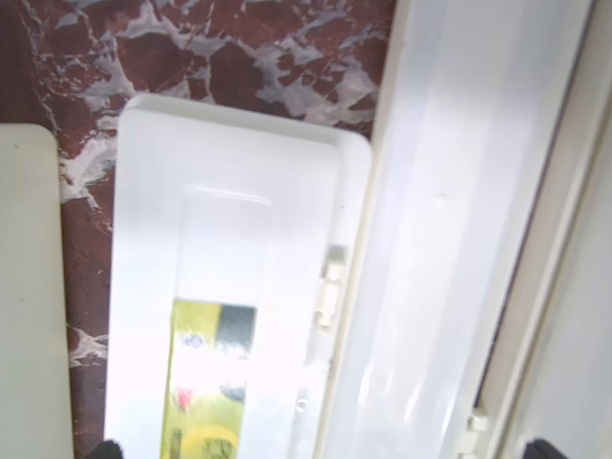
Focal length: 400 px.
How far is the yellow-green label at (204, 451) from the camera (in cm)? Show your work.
Actual size: about 3.0 cm
Endpoints: (161, 448), (235, 454)
Size in the image = sqrt((235 - 161)^2 + (454 - 448)^2) = 74 px
Distance from the camera = focal length * actual size / size in the image = 400 * 3.0 / 74 = 16.2 cm
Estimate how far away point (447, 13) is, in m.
0.17
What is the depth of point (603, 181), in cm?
16.1
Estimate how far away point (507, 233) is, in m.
0.19
